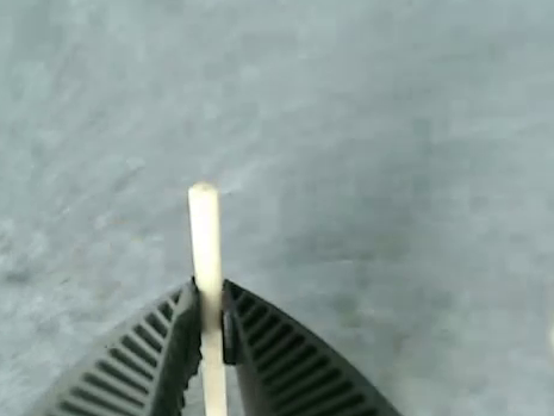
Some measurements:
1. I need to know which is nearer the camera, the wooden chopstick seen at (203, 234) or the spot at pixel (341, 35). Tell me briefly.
The nearer one is the wooden chopstick seen at (203, 234).
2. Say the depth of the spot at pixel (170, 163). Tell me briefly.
The camera is 215 millimeters from the spot at pixel (170, 163).
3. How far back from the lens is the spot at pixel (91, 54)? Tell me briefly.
Maybe 202 millimeters.
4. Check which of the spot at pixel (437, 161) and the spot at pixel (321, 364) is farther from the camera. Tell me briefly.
The spot at pixel (437, 161), I'd say.
